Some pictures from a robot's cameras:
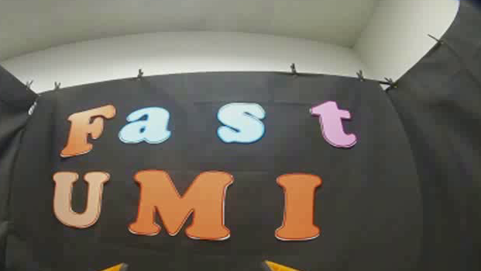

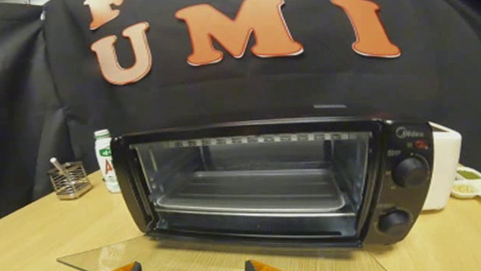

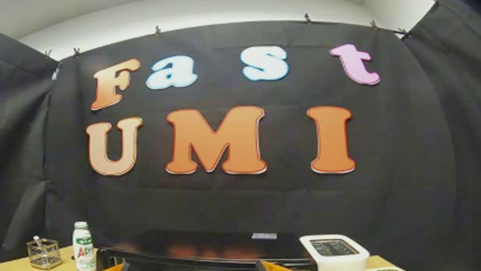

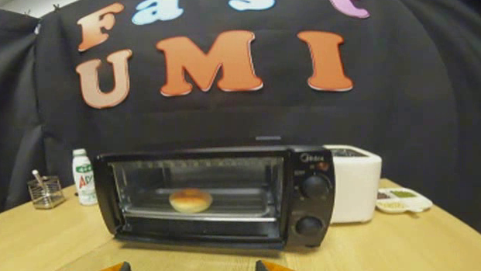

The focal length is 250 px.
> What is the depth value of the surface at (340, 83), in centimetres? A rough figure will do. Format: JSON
{"value_cm": 84}
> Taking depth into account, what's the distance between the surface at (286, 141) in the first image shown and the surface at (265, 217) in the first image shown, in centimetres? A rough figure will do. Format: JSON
{"value_cm": 34}
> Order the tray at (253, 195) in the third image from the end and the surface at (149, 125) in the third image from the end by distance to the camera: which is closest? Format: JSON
{"value": "tray at (253, 195) in the third image from the end"}
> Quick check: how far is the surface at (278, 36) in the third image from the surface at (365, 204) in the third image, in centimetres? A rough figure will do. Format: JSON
{"value_cm": 83}
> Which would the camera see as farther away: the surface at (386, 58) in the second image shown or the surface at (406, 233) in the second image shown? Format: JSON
{"value": "surface at (386, 58) in the second image shown"}
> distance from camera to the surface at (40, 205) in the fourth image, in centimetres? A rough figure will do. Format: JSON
{"value_cm": 51}
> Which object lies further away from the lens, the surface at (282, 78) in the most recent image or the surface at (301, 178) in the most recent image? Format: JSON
{"value": "surface at (282, 78) in the most recent image"}
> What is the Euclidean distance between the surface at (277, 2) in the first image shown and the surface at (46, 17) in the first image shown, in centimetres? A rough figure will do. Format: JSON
{"value_cm": 236}
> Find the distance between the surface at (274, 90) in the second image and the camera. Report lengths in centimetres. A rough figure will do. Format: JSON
{"value_cm": 79}
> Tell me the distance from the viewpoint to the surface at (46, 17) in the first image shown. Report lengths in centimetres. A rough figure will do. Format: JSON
{"value_cm": 180}
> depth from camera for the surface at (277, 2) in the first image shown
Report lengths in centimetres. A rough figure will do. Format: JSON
{"value_cm": 224}
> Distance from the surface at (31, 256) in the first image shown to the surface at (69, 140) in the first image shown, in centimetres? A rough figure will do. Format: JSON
{"value_cm": 64}
